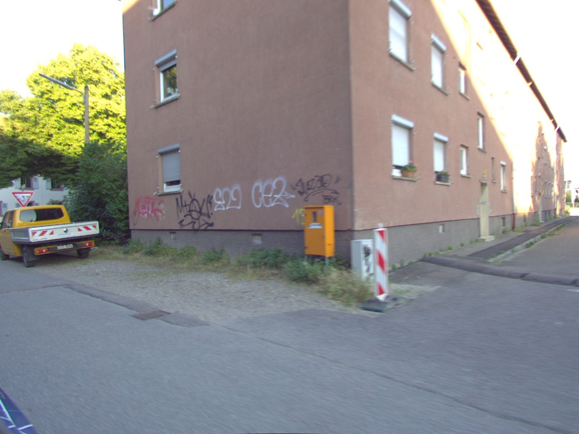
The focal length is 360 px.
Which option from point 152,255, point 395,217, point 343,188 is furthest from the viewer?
point 152,255

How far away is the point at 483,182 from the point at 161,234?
40.4 ft

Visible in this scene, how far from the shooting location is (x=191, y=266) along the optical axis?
9.55 metres

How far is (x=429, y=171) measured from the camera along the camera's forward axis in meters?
9.99

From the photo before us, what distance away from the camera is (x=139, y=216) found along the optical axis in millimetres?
12436

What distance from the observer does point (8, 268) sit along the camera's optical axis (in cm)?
1146

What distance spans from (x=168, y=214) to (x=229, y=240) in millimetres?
2904

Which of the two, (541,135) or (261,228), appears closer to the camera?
(261,228)

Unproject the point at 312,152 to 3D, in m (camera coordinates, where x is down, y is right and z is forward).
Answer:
(-1.33, 0.47, 7.58)

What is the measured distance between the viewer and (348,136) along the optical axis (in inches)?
277

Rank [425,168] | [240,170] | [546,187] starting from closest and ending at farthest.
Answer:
[240,170] < [425,168] < [546,187]

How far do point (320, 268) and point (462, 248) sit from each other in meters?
7.23

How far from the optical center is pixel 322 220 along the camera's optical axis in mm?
6915

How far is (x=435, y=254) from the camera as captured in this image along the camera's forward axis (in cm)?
1021

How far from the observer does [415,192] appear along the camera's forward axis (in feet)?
30.2

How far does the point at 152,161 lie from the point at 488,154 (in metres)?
13.4

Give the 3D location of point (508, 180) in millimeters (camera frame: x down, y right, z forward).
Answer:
(-1810, 11102, 18588)

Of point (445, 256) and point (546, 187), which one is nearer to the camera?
point (445, 256)

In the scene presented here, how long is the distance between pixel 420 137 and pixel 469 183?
15.3ft

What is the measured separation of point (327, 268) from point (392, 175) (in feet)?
9.32

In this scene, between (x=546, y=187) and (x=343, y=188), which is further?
(x=546, y=187)

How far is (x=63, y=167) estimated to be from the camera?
33497 millimetres

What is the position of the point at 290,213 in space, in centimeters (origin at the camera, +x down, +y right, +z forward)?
(-7, 2, 802)
